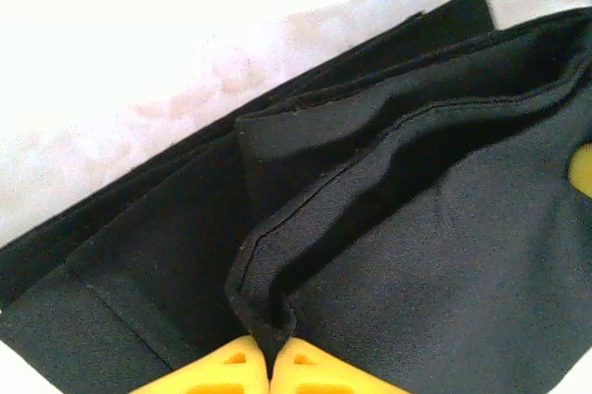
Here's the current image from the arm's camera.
Operator: The black skirt at column 383, row 212 sideways from the fingers: how far? Answer in cm. Answer in a sentence.
Robot: Relative to the jaws, the side-to-side position of the black skirt at column 383, row 212 is 3.9 cm to the right.
Operator: What advance is still needed to bring the fingertips level with the black skirt at column 383, row 212? Answer in cm. Answer in a sentence.
Robot: The fingertips would draw even with the black skirt at column 383, row 212 after a forward move of 5.3 cm.
